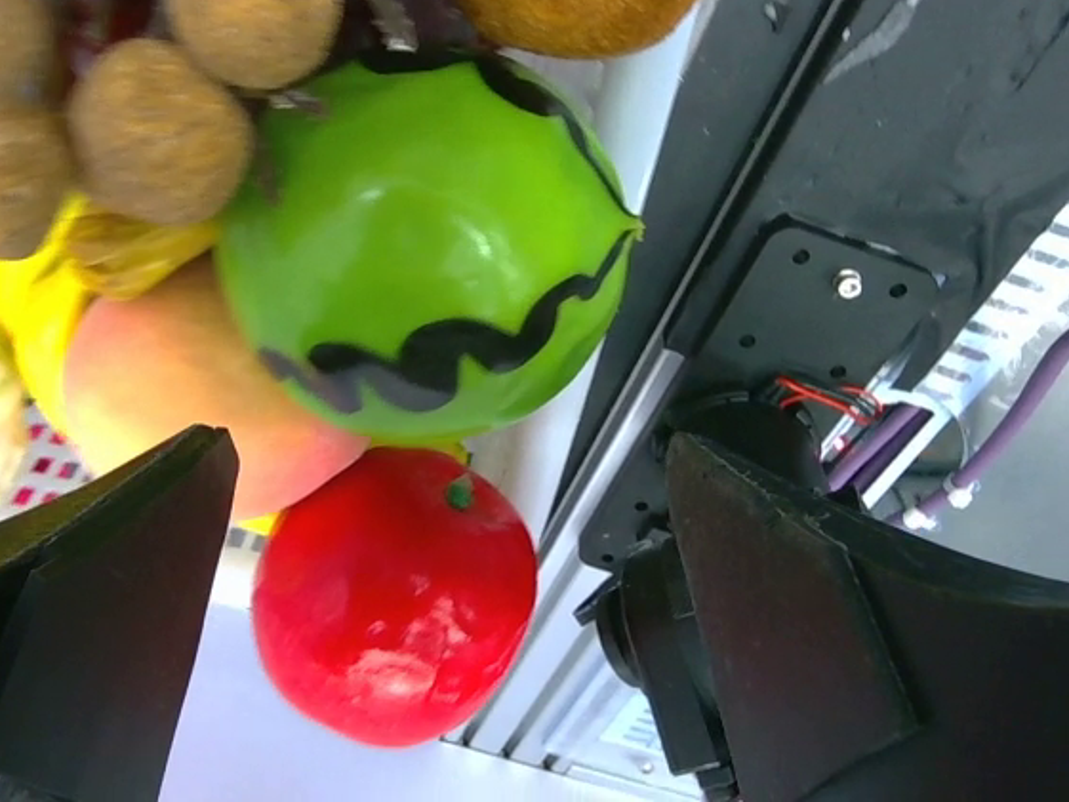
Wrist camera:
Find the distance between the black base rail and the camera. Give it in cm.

26.5cm

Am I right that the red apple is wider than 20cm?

No

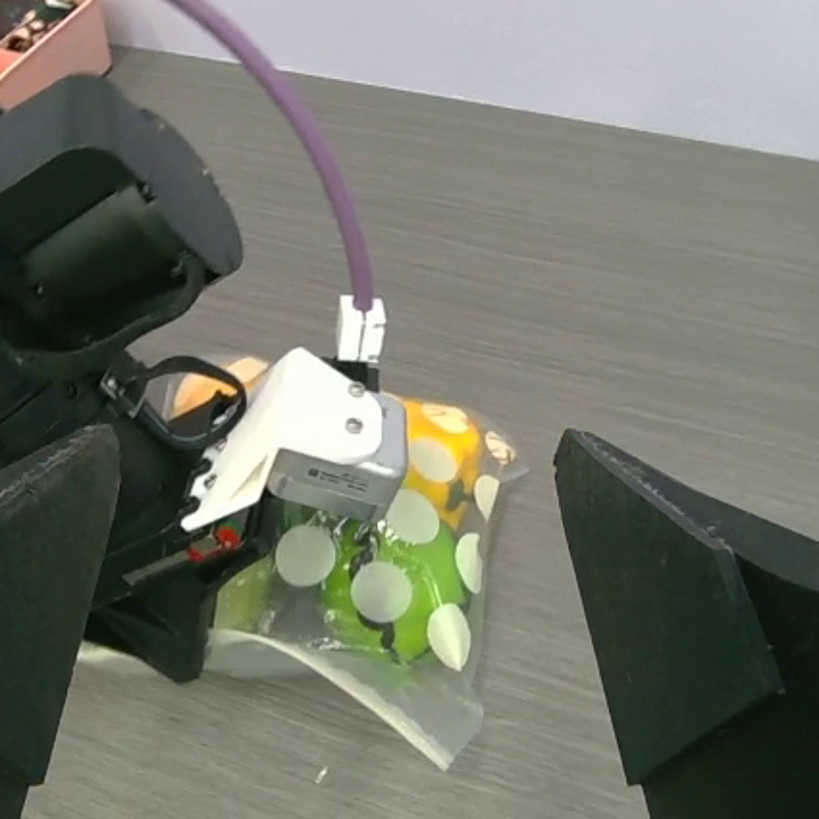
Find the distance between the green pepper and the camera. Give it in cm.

37.0cm

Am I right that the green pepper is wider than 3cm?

Yes

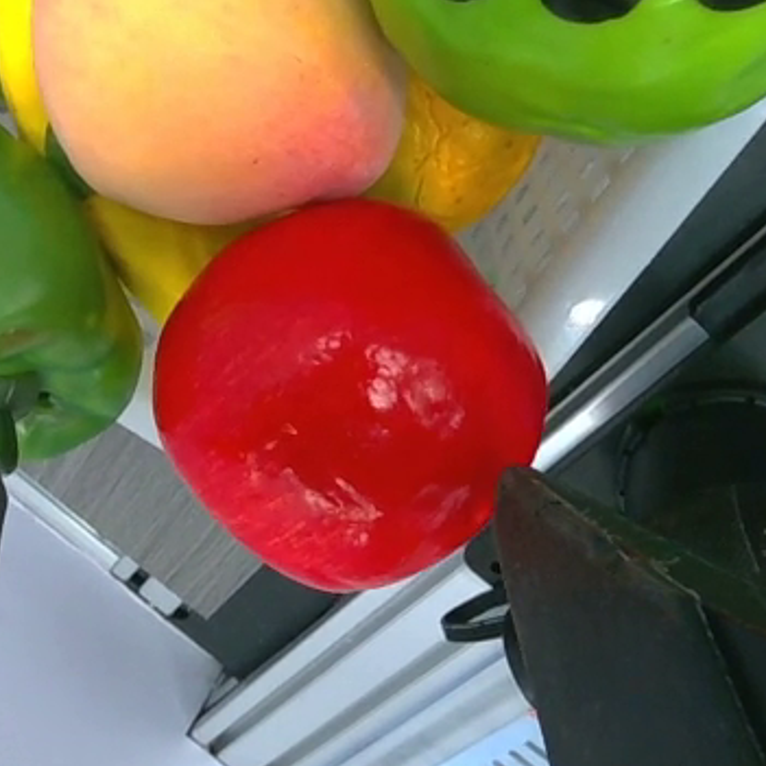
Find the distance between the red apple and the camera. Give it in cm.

15.1cm

